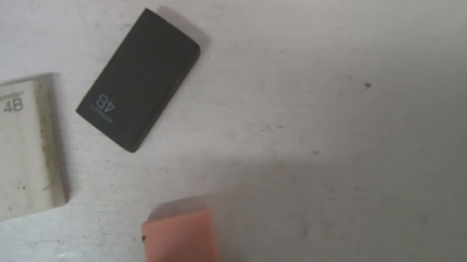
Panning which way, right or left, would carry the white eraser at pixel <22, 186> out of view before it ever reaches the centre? right
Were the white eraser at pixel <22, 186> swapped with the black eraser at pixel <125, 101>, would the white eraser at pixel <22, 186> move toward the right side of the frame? yes
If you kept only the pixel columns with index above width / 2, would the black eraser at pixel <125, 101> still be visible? no
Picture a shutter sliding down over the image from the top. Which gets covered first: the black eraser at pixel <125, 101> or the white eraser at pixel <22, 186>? the black eraser
